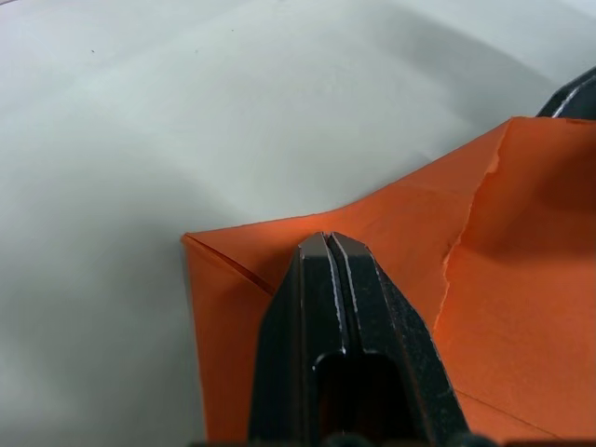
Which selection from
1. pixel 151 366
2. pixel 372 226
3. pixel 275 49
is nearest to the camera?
pixel 151 366

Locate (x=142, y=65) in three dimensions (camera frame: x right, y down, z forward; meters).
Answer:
(-0.059, -0.059, 0.138)

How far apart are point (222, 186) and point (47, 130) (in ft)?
0.196

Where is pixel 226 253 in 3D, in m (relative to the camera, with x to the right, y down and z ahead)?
(-0.019, 0.008, 0.100)

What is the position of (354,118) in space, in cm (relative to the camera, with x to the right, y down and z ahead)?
(2.2, -4.0, 14.1)

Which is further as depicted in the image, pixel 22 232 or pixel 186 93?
pixel 186 93

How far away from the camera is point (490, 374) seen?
0.090m

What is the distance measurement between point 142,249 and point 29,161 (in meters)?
0.047

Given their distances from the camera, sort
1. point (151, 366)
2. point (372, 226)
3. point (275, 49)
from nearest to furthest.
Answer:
point (151, 366) → point (372, 226) → point (275, 49)

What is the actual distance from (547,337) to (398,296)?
0.058 metres

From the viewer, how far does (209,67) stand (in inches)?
5.62

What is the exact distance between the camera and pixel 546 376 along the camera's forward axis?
92 millimetres

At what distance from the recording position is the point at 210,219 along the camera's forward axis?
0.109m

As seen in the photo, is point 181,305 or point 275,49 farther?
point 275,49

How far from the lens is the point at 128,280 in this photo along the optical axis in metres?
0.096

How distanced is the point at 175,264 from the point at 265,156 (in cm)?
4.8

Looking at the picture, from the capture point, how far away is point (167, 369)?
8.5 cm

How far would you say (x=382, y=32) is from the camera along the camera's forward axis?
0.173m

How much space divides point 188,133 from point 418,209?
8.0 cm

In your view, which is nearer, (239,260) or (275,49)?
(239,260)

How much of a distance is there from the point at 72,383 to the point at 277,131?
0.313 feet

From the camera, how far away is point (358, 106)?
145mm

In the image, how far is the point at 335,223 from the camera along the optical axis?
0.113 m
